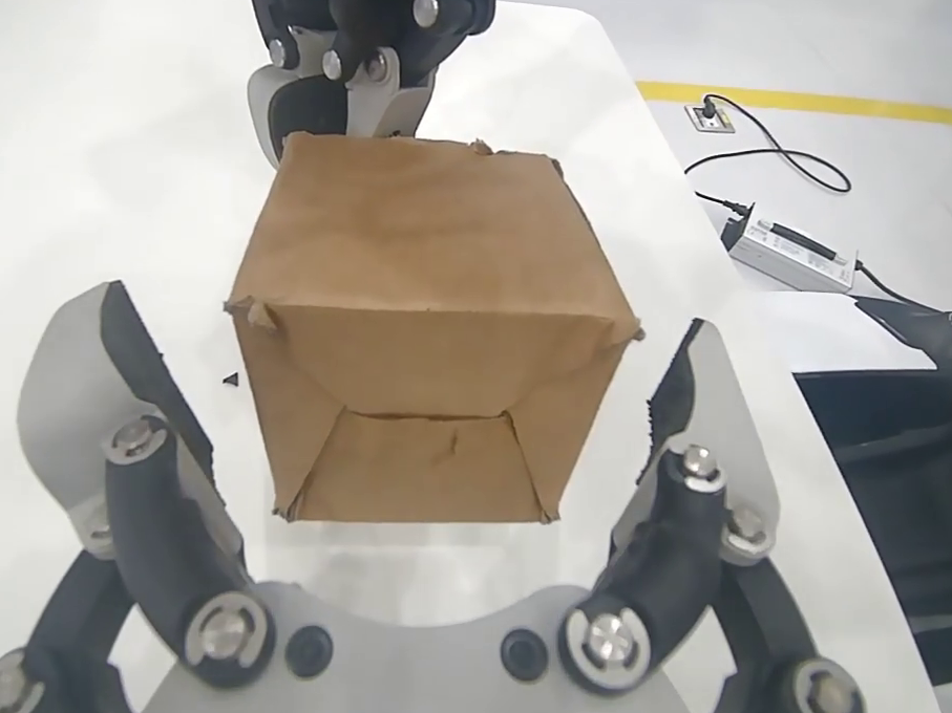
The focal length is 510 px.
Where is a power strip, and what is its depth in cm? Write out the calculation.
Position in the image: (755, 238)
Endpoints: (727, 223), (853, 287)
Size in pixels = sqrt((853 - 727)**2 + (287 - 223)**2) = 141 px
True size ~ 29.2 cm
Depth = focal length * true size / size in pixels = 510 * 29.2 / 141 = 105.6 cm
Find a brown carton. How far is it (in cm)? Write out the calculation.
Position in the image: (437, 323)
Endpoints: (235, 325), (637, 334)
Size in pixels = sqrt((637 - 235)**2 + (334 - 325)**2) = 402 px
True size ~ 7.8 cm
Depth = focal length * true size / size in pixels = 510 * 7.8 / 402 = 9.9 cm
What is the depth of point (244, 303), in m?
0.092
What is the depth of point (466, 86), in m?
0.422
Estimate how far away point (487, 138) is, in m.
0.383
